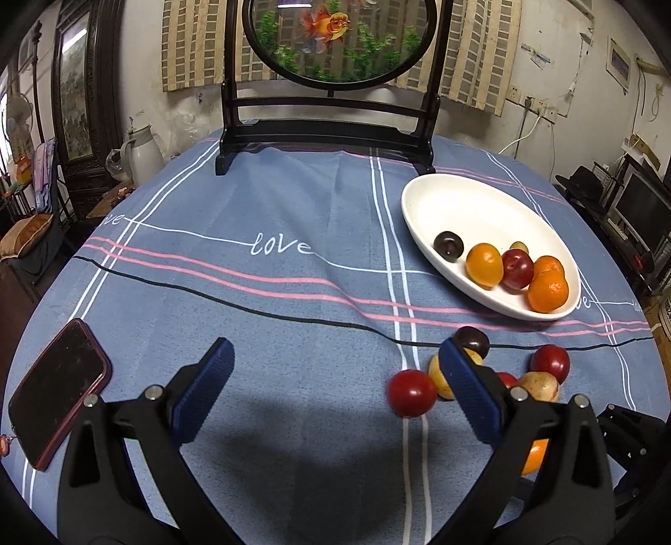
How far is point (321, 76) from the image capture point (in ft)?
1.084

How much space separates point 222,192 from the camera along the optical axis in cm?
31.3

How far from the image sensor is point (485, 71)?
64.6 cm

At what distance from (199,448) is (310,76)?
0.473m

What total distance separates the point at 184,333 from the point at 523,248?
0.353 m

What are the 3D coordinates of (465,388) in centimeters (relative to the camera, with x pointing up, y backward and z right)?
(-4.6, -8.1, 4.9)

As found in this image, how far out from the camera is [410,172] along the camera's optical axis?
1.350 ft

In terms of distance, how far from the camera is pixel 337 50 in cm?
29.8

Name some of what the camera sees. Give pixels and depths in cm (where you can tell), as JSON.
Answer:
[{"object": "dark phone", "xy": [55, 392]}, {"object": "red tomato", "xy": [411, 392], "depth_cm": 13.6}, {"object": "white oval plate", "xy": [424, 210], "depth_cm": 29.8}]

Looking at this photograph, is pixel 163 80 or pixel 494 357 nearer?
pixel 494 357

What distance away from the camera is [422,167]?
40.0cm

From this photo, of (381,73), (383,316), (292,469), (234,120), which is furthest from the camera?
(234,120)

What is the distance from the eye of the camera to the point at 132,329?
163 millimetres

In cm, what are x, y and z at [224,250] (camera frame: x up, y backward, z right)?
(1.6, -23.6, -10.8)

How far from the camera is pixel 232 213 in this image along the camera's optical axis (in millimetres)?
281

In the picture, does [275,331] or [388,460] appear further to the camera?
[275,331]

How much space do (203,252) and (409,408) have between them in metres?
0.222

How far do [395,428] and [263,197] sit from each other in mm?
285
